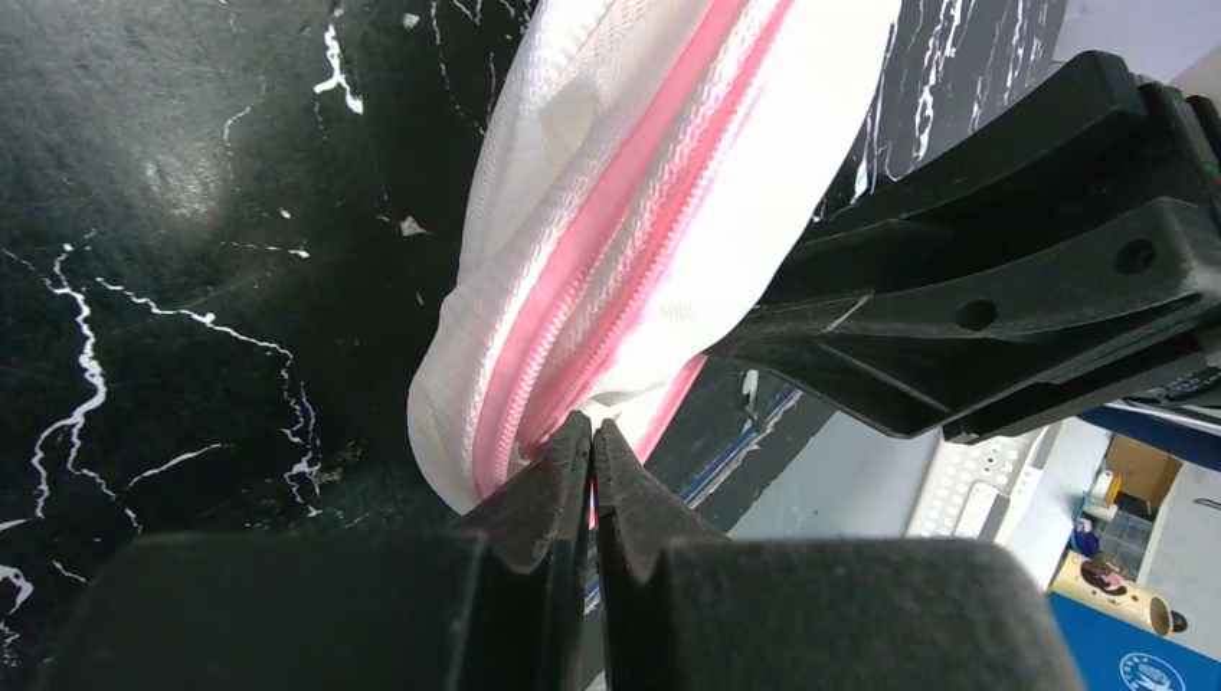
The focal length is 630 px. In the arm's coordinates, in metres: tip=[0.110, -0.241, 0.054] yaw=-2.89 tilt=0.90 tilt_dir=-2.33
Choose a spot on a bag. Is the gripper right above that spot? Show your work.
Bag: at (684, 104)
Going straight down, the gripper lands at: (485, 372)
Error right in the picture ≈ 0.004 m
Error up in the picture ≈ 0.073 m
Picture right, in the arm's axes = (cos(yaw), sin(yaw)) = (cos(-2.89), sin(-2.89)) = (-0.969, -0.249)
Picture up, in the arm's axes = (-sin(yaw), cos(yaw)) = (0.249, -0.969)
Move = error right × picture right + error up × picture up = 0.004 × (-0.969, -0.249) + 0.073 × (0.249, -0.969) = (0.014, -0.072) m
New position = tip + move = (0.110, -0.241) + (0.014, -0.072) = (0.124, -0.313) m
Distance to move = √(0.014² + (-0.072)²) = 0.073 m
Lined up (within 0.02 m)? 0.073 ≥ 0.02, so no
